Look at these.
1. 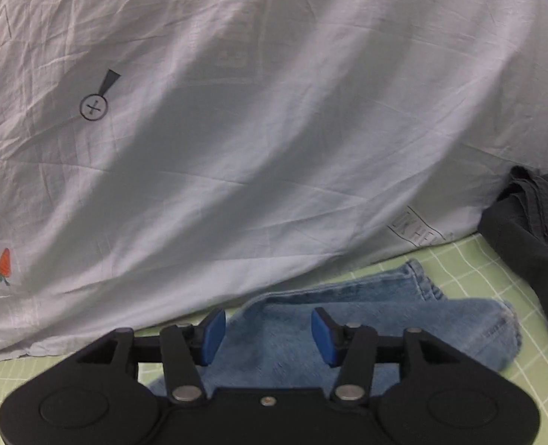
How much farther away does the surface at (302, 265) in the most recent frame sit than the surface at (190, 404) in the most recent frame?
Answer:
249 mm.
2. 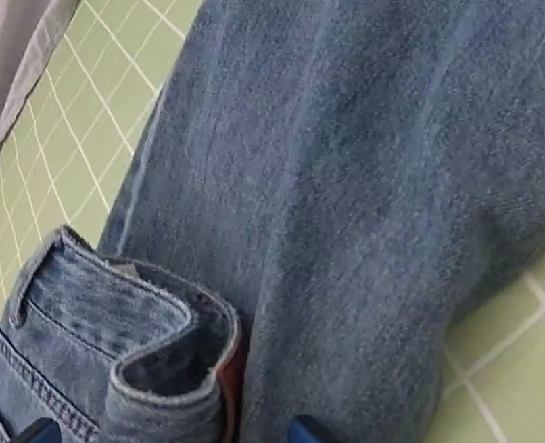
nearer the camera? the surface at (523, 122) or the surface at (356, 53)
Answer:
The surface at (523, 122).
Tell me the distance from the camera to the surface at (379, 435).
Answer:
140 mm.
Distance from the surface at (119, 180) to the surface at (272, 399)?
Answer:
204 mm.
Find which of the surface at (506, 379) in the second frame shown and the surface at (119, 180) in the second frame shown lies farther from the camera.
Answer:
The surface at (119, 180) in the second frame shown.
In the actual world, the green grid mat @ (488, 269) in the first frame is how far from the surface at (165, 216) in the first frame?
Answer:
389 mm.
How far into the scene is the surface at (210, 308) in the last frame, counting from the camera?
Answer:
168 mm.
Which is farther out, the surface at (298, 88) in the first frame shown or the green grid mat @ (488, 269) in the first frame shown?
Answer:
The green grid mat @ (488, 269) in the first frame shown.
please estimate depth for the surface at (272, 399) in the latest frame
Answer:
154 mm.
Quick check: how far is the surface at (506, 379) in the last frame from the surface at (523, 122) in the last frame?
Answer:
83 mm.
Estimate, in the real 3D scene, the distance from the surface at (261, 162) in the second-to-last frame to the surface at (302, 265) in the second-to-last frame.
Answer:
118 mm.
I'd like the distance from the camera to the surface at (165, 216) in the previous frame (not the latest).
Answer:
271 mm.
